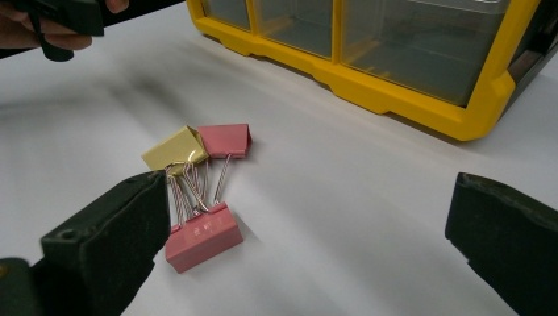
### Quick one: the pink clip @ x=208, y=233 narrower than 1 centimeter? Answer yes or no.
No

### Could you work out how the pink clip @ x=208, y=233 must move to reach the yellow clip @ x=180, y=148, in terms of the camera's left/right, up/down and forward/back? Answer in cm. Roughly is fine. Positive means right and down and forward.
[-3, -5, +5]

